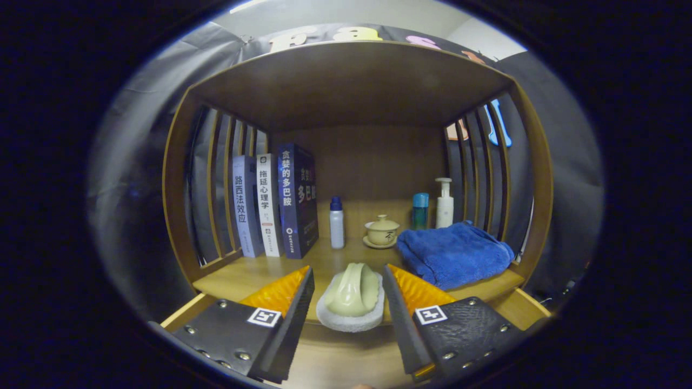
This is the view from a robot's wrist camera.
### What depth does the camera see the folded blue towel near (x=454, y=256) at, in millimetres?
about 197 mm

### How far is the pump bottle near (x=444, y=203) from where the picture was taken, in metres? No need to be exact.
about 0.41 m

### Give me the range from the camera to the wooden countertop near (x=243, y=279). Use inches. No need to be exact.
about 9 in

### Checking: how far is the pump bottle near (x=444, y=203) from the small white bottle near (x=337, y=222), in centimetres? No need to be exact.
about 27 cm

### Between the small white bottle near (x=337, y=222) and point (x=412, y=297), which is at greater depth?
the small white bottle near (x=337, y=222)

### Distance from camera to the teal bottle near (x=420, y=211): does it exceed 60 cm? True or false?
false

